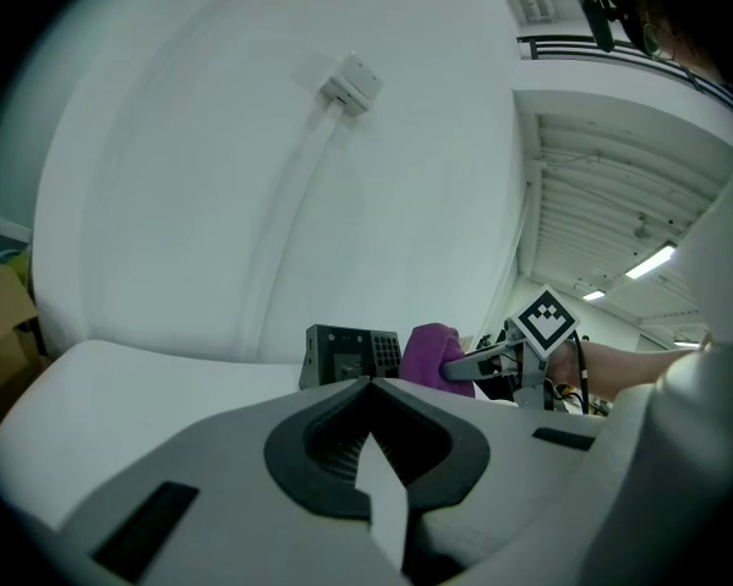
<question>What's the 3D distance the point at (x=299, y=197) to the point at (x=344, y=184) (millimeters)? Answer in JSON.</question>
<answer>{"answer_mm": 89}</answer>
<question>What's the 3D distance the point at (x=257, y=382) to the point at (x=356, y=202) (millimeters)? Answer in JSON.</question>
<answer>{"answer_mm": 345}</answer>
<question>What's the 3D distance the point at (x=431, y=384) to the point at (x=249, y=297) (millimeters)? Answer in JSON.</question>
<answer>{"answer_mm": 309}</answer>
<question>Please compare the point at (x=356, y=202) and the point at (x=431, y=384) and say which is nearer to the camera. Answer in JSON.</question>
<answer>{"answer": "point at (x=431, y=384)"}</answer>
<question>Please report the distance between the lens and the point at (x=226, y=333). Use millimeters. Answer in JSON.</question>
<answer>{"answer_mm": 254}</answer>
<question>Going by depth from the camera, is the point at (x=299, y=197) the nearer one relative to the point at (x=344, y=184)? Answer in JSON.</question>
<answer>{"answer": true}</answer>
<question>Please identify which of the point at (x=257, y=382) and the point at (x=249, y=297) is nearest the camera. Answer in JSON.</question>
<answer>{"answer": "point at (x=257, y=382)"}</answer>
